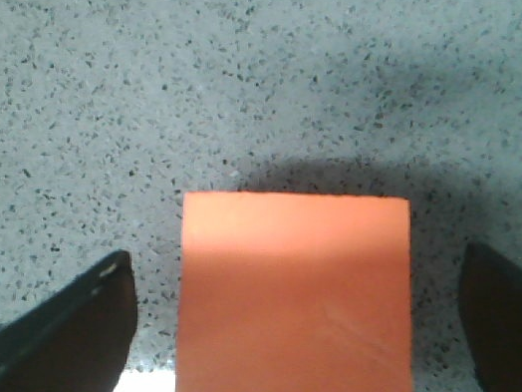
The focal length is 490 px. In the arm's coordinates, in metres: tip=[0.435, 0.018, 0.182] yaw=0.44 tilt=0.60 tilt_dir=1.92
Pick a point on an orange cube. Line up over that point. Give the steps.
Orange cube: pixel (297, 322)
Where the gripper would land: (307, 284)
Error right in the image ~ -0.003 m
Error up in the image ~ -0.009 m
Image right, in the arm's axes = (cos(yaw), sin(yaw)) = (cos(0.44), sin(0.44)) = (0.905, 0.426)
Image up, in the arm's axes = (-sin(yaw), cos(yaw)) = (-0.426, 0.905)
Move = error right * image right + error up * image up = -0.003 * (0.905, 0.426) + (-0.009) * (-0.426, 0.905) = (0.001, -0.009) m
Goal = tip + move = (0.435, 0.018) + (0.001, -0.009) = (0.436, 0.009) m
Distance to move = sqrt(0.001**2 + (-0.009)**2) = 0.009 m
Lined up to begin with (within 0.02 m)? 0.009 < 0.02, so yes
